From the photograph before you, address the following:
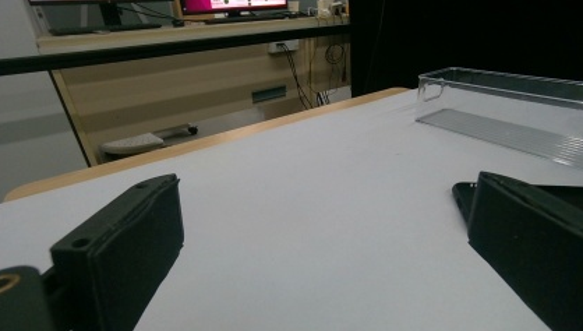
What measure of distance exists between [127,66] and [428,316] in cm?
141.2

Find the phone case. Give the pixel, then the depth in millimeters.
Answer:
(463,199), 283 millimeters

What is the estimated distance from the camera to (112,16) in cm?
156.1

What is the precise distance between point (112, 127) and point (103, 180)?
1.10 m

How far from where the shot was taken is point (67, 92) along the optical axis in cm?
117.8

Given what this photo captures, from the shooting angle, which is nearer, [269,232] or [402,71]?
[269,232]

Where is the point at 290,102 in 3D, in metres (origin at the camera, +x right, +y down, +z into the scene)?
(-0.004, -0.365, 1.765)

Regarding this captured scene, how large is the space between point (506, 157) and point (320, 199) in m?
0.25

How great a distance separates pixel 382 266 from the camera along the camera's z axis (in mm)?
228

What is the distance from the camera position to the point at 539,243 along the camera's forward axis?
0.223 ft

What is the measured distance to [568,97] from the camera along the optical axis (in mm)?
388

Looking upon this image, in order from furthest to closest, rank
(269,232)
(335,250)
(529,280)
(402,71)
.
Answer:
(402,71)
(269,232)
(335,250)
(529,280)

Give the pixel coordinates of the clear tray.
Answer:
(512,104)

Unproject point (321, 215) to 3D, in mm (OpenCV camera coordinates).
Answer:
(29, 48, 288)

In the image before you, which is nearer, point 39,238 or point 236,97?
point 39,238

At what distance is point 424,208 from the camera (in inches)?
11.33

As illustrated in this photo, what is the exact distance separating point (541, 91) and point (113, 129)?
56.75 inches

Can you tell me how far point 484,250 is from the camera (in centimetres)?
8.5

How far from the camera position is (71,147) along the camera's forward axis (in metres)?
1.23
